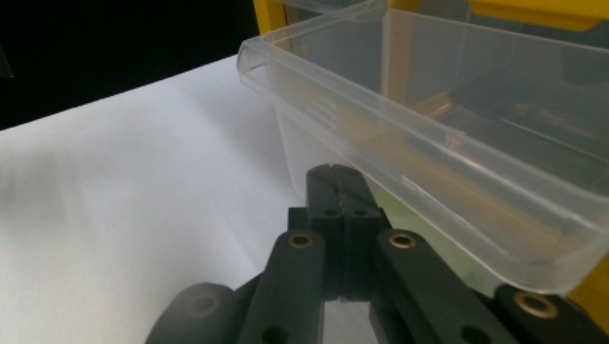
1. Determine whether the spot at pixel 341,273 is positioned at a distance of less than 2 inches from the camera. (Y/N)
N
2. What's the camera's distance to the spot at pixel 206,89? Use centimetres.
Roughly 34 centimetres.
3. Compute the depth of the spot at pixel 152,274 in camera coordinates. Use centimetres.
17 centimetres.
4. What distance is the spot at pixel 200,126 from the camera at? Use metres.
Somewhere near 0.28 metres.
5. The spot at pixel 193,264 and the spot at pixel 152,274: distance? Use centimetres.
Roughly 2 centimetres.
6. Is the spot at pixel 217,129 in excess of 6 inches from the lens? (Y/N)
Y
